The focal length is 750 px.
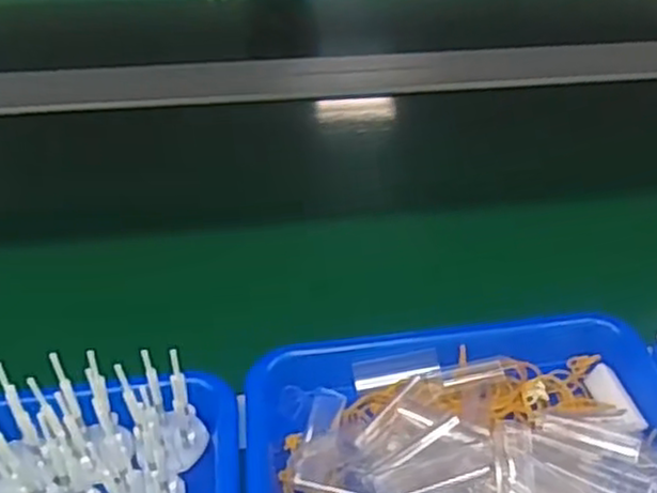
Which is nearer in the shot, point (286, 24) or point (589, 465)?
point (589, 465)

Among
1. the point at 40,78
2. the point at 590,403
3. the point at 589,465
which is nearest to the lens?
the point at 589,465

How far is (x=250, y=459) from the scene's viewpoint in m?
0.416

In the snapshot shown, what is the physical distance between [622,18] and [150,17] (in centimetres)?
105.8

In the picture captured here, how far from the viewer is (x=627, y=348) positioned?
0.463 meters

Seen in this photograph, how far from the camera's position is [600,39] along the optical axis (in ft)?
5.224

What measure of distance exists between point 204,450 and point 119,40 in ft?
4.981

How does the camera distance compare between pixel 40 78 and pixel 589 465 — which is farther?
pixel 40 78

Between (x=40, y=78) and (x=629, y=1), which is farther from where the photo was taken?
(x=40, y=78)

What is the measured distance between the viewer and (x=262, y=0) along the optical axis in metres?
1.763

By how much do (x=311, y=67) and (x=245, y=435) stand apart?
55.18 inches

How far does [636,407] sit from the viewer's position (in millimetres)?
439

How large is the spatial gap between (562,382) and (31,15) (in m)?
1.597

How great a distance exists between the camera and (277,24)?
179.0 centimetres

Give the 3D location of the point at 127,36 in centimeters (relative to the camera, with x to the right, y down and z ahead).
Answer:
(-45.6, -48.2, 178.2)

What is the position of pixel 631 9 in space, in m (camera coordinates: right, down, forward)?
(0.645, -0.505, 1.533)

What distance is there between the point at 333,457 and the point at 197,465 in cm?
7.8

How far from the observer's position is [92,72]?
174.4 cm

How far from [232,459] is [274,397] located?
2.05 inches

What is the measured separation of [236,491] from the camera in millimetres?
397

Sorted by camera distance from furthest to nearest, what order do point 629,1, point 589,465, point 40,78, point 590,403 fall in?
point 40,78 → point 629,1 → point 590,403 → point 589,465

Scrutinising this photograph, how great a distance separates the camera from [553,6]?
5.189 feet

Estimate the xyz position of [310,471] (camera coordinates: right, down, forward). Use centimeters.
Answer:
(-0.9, 12.1, 41.0)
